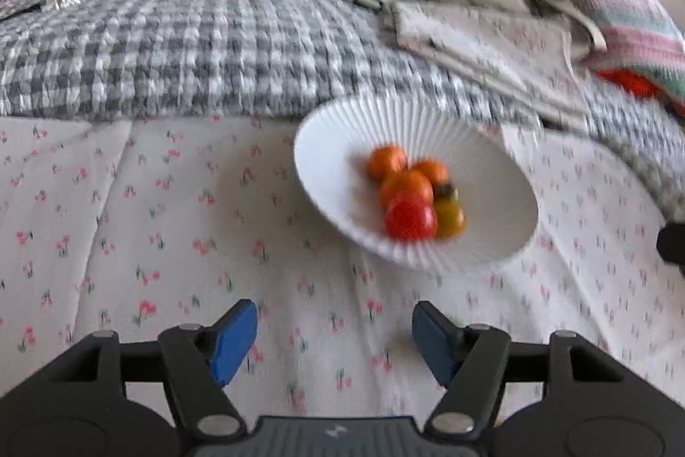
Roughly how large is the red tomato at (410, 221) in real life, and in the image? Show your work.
Physical span ≈ 3.2 cm
Endpoints: (404, 241), (419, 196)
Span in pixels = √((419 − 404)² + (241 − 196)²) = 47 px
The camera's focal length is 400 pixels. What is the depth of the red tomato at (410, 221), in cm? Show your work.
Depth = focal length × physical span / span in pixels = 400 × 3.2 / 47 = 27.2 cm
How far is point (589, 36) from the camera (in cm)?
52.2
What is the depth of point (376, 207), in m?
0.315
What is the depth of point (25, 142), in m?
0.303
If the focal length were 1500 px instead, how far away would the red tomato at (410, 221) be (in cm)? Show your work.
Depth = focal length × physical span / span in pixels = 1500 × 3.2 / 47 = 102.1 cm
